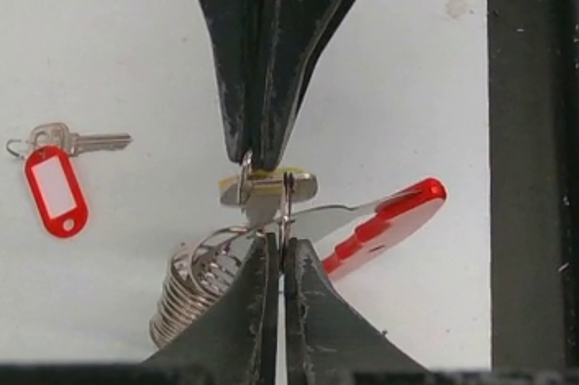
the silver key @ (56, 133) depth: 324 millimeters
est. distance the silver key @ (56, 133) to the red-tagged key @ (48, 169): 21 millimeters
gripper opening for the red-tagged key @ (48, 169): 22 millimeters
